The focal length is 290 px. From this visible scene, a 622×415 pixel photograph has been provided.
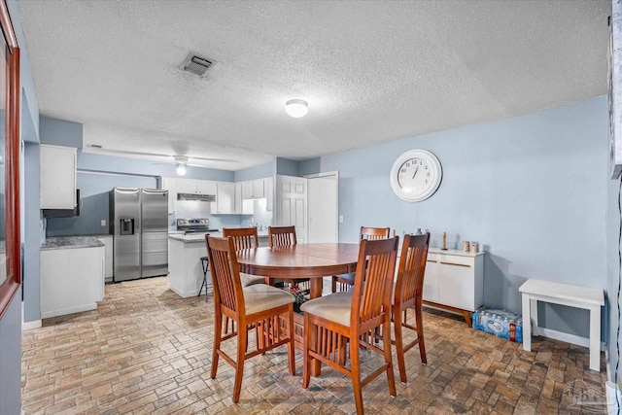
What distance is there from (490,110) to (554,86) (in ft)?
1.91

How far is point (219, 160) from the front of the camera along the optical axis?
5906mm

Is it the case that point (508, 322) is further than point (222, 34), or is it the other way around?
point (508, 322)

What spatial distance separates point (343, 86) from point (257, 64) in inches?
29.8

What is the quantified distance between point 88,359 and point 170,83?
2374mm

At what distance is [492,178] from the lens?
3320 millimetres

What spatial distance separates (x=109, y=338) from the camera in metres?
2.76

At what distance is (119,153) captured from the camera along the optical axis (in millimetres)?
5199

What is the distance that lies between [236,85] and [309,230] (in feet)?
12.7

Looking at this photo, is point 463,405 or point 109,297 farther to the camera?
point 109,297

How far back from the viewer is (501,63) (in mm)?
2068

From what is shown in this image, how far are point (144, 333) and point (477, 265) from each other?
3547mm

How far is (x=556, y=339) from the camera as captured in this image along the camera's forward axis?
2811 millimetres

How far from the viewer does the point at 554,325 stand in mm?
2848

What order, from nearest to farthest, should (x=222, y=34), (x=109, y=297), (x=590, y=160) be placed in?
1. (x=222, y=34)
2. (x=590, y=160)
3. (x=109, y=297)

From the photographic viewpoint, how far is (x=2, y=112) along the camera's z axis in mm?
1197

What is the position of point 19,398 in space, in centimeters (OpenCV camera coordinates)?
(-163, 107, 162)

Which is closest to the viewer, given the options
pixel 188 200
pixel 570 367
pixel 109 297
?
pixel 570 367

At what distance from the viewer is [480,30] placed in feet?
5.57

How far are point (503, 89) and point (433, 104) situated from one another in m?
0.58

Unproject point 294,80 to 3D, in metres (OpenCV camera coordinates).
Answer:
(-0.13, -1.03, 2.34)

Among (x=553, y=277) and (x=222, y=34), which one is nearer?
(x=222, y=34)

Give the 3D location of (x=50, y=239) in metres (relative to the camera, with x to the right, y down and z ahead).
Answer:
(-3.76, 0.46, 4.17)
